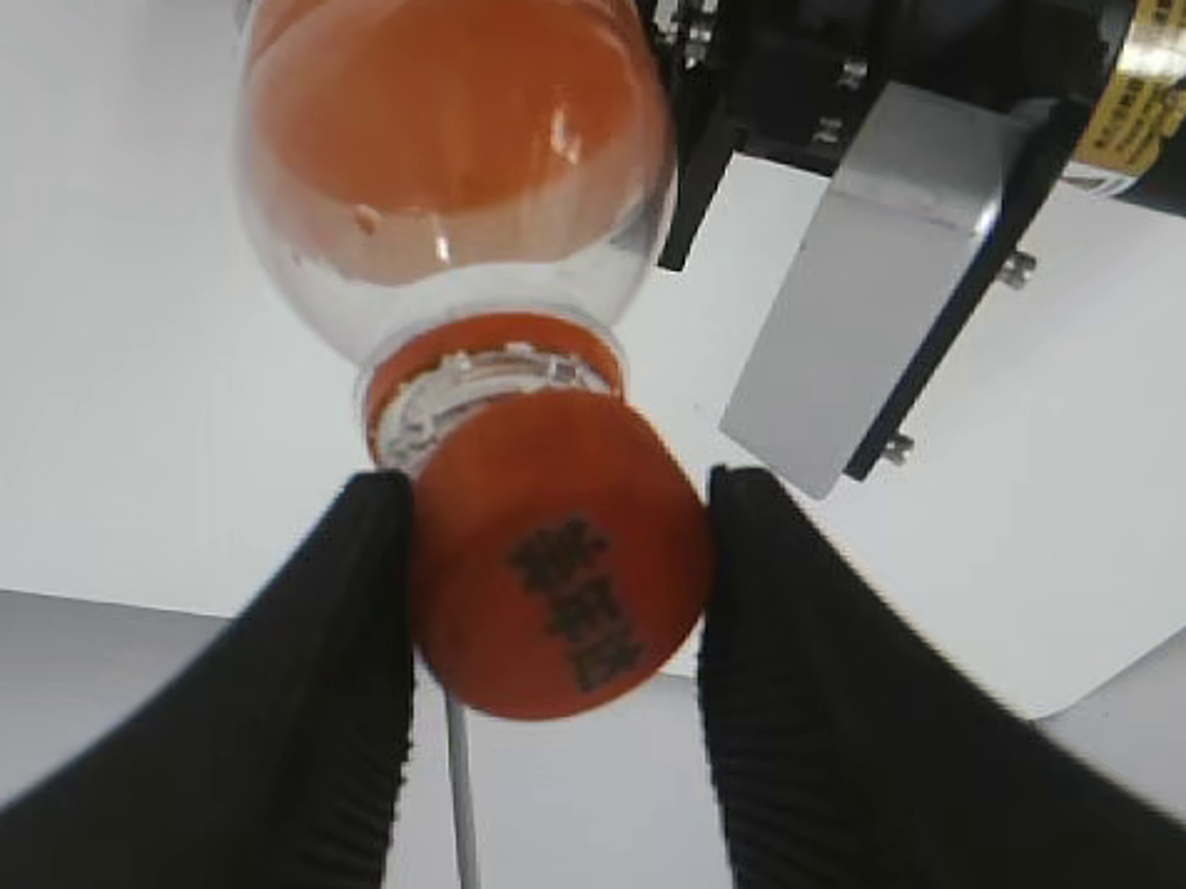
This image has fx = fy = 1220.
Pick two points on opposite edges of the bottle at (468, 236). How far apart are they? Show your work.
Physical size ~ 5.3 cm
Opposite edges: (260, 255), (665, 220)
Size in pixels = sqrt((665 - 260)**2 + (255 - 220)**2) = 407 px
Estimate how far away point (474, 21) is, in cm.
14.7
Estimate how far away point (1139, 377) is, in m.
0.53
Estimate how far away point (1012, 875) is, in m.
0.06
